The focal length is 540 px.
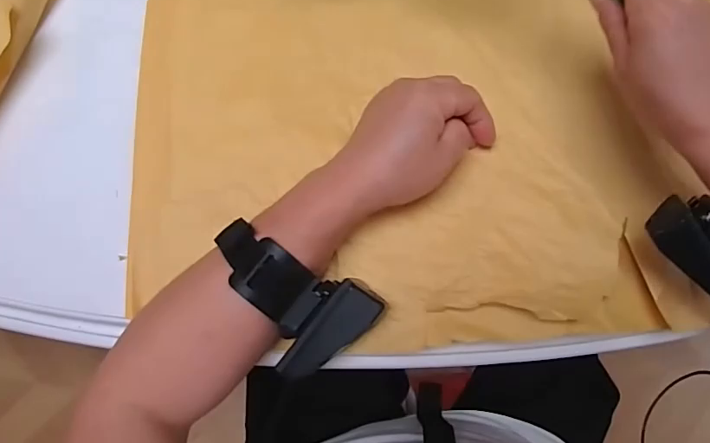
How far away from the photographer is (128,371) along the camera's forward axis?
267mm

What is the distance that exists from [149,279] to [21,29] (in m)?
0.229

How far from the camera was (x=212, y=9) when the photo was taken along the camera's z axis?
37.4cm

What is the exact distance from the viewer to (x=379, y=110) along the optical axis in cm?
31.7

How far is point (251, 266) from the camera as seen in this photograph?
0.942ft

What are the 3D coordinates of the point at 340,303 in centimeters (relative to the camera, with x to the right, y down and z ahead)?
(-0.8, 4.7, 30.7)

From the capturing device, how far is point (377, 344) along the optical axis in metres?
0.330

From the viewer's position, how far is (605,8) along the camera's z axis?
25.8 cm

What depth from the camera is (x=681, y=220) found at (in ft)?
0.838

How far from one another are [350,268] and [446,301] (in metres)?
0.064

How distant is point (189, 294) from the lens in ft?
0.927

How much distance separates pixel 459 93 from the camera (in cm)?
31.0

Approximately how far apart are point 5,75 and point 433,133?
33.1 cm

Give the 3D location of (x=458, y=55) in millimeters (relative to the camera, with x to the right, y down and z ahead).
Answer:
(76, -118, 367)

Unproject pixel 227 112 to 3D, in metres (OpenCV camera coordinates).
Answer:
(-0.087, -0.072, 0.349)
